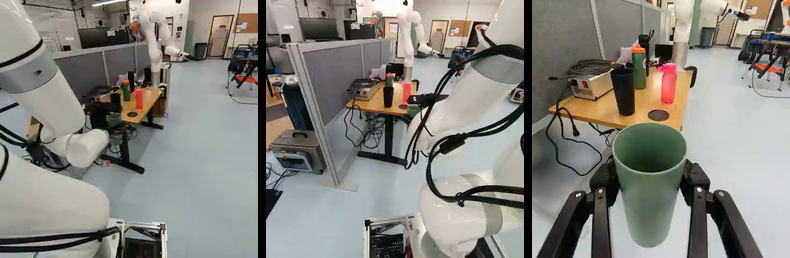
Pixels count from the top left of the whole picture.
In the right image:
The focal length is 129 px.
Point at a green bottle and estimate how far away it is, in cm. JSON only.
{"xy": [639, 70], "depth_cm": 69.7}
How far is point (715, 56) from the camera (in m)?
5.38
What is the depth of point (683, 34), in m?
0.96
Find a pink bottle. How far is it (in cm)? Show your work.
Pixel: (668, 86)
Opposite edges: (667, 63), (667, 104)
Size in the image = 104 - 63 = 41 px
Real size ~ 17.8 cm
Depth = focal length * real size / size in the image = 129 * 17.8 / 41 = 56.0 cm
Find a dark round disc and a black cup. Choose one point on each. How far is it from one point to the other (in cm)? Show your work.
Dark round disc: pixel (657, 115), depth ~ 55.2 cm
Black cup: pixel (623, 91), depth ~ 47.1 cm
Gap in the image plane ~ 15.1 cm
Depth gap = 55.2 - 47.1 = 8.1 cm
Distance = sqrt(gap in the image plane**2 + depth gap**2) = sqrt(15.1**2 + 8.1**2) = 17.1 cm
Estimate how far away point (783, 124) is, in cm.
170.2
